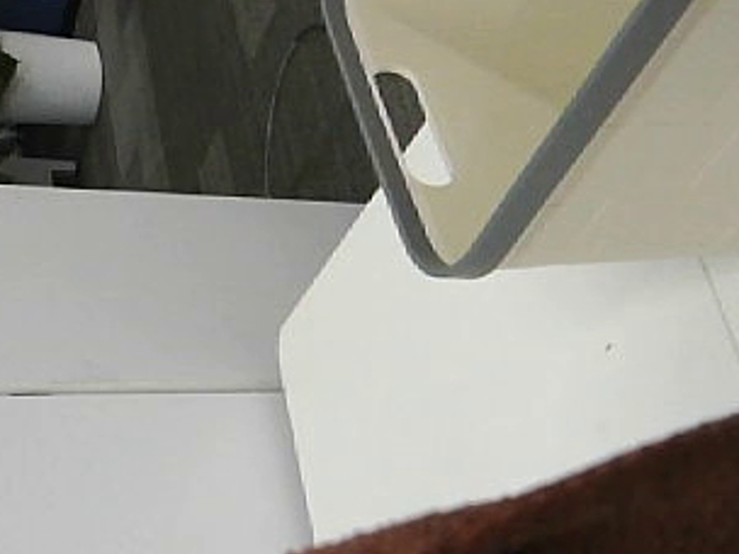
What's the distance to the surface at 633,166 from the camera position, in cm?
approx. 52.4 centimetres

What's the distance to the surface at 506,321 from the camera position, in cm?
approx. 89.7 centimetres

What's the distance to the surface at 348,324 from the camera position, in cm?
approx. 114.0 centimetres

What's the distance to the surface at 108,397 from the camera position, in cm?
approx. 123.3 centimetres

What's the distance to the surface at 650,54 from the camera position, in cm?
approx. 45.7 centimetres

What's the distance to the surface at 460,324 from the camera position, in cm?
approx. 95.3 centimetres

